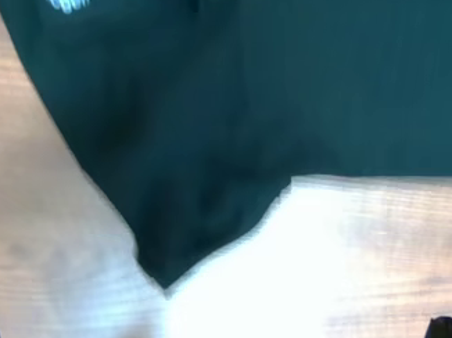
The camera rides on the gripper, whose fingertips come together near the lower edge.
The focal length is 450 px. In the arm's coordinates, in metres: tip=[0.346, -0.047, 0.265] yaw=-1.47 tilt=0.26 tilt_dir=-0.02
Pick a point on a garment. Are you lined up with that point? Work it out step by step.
Garment: at (254, 54)
Going straight down, the gripper lands at: (199, 152)
Gap right in the image ≈ 0.042 m
Gap up in the image ≈ 0.075 m
Image right, in the arm's axes = (cos(yaw), sin(yaw)) = (cos(-1.47), sin(-1.47)) = (0.101, -0.995)
Image up, in the arm's axes = (-sin(yaw), cos(yaw)) = (0.995, 0.101)
Move = gap right * image right + gap up * image up = 0.042 * (0.101, -0.995) + 0.075 * (0.995, 0.101) = (0.079, -0.034) m
Target = tip + move = (0.346, -0.047) + (0.079, -0.034) = (0.425, -0.081) m
Length of the move = sqrt(0.079^2 + (-0.034)^2) = 0.086 m
Lined up (within 0.02 m)? 0.086 >= 0.02, so no
